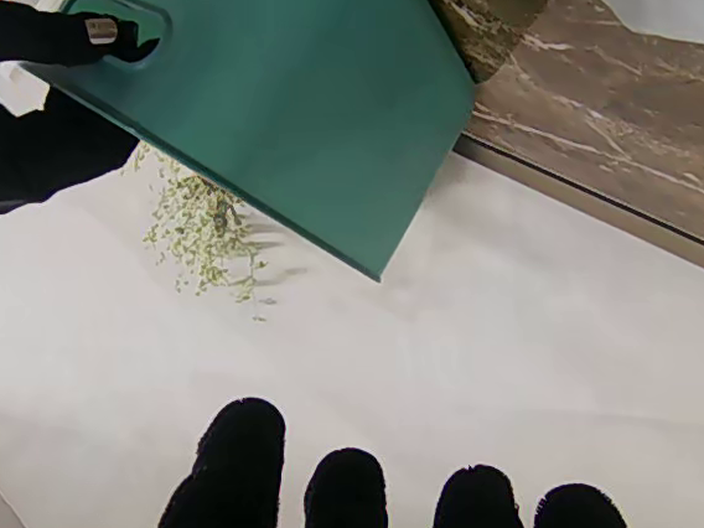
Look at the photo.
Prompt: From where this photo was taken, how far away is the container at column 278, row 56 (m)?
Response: 0.328 metres

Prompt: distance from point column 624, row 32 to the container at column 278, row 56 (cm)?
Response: 15.2 centimetres

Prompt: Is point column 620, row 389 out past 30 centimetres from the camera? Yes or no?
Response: Yes

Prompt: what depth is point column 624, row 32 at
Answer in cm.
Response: 31.6 centimetres

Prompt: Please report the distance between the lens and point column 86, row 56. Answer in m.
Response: 0.291 metres

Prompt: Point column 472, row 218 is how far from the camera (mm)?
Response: 660 millimetres

